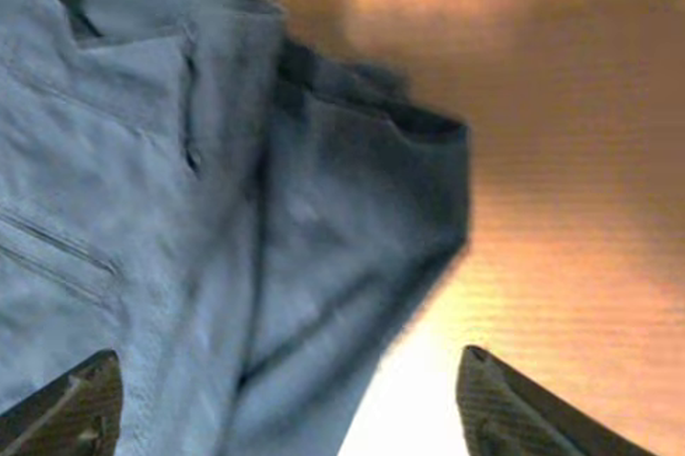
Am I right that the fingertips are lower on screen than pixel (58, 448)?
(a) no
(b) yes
a

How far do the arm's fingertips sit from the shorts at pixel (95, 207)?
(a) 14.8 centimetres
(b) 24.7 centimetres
a

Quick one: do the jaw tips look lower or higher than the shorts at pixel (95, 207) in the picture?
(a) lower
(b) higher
a

